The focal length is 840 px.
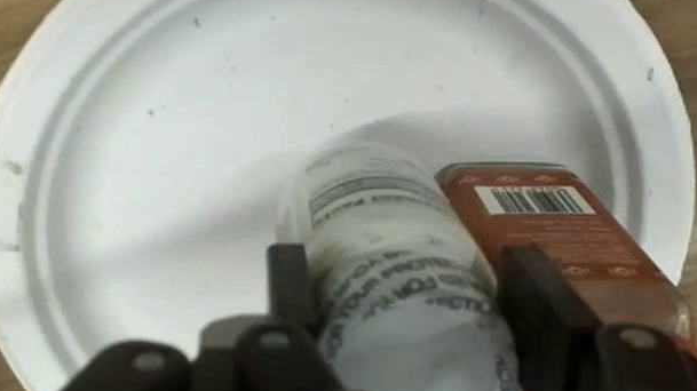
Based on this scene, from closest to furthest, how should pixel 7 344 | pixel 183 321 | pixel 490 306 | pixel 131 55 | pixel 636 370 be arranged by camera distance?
pixel 636 370 < pixel 490 306 < pixel 131 55 < pixel 7 344 < pixel 183 321

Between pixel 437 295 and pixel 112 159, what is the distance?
0.13 metres

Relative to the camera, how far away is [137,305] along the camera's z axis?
0.28m

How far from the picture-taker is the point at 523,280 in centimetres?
16.0

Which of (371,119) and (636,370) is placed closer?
(636,370)

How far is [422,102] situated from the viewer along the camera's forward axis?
0.26m

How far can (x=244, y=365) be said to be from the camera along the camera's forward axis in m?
0.12

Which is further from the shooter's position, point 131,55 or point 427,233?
point 131,55

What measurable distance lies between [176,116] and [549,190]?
11.1cm

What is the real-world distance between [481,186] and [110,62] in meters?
0.11

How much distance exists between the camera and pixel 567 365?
140 millimetres

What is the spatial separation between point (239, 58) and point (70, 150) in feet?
0.19

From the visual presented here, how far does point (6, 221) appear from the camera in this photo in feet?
0.78

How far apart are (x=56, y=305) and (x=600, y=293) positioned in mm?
160

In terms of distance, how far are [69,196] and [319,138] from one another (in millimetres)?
79

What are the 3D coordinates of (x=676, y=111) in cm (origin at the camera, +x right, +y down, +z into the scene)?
(9.2, -2.4, 25.0)

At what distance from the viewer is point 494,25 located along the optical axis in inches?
9.39

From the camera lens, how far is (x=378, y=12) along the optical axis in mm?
241

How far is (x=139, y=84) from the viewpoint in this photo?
0.24m

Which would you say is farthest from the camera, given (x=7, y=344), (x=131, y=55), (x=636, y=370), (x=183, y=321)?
(x=183, y=321)

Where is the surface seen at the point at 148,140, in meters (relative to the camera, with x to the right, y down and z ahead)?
(-0.061, -0.017, 0.251)

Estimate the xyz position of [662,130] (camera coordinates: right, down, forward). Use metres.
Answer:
(0.089, -0.019, 0.251)

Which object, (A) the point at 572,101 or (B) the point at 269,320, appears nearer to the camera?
(B) the point at 269,320
